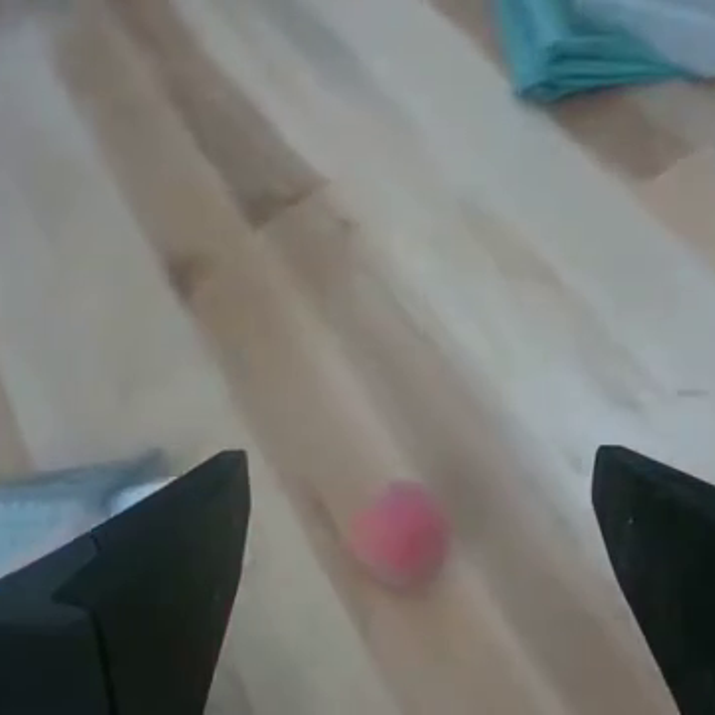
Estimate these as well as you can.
How far must the jaws travel forward to reach the level of the pink berry located at (398, 531)? Give it in millimetres. ~79 mm.
Please tell me if, in the camera image, the end effector must shift up or down to be aimed at the pink berry located at (398, 531). Down.
